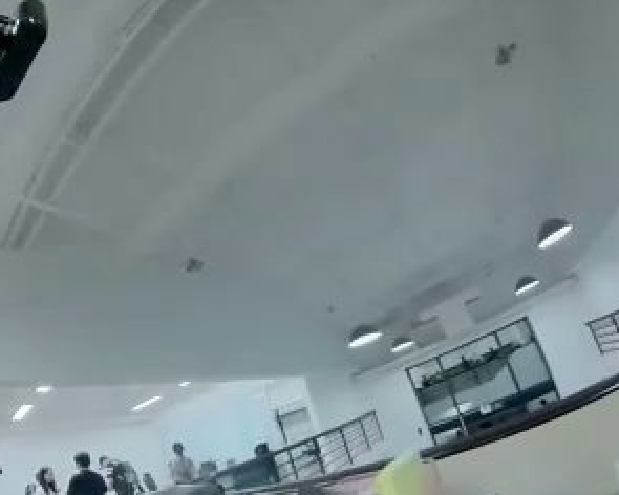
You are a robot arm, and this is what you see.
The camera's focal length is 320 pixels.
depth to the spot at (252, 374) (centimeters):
429
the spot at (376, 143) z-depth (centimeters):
346
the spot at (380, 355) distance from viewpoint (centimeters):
702
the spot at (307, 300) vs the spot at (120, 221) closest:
spot at (120, 221)
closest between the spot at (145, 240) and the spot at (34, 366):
spot at (34, 366)
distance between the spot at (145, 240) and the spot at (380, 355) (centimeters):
574
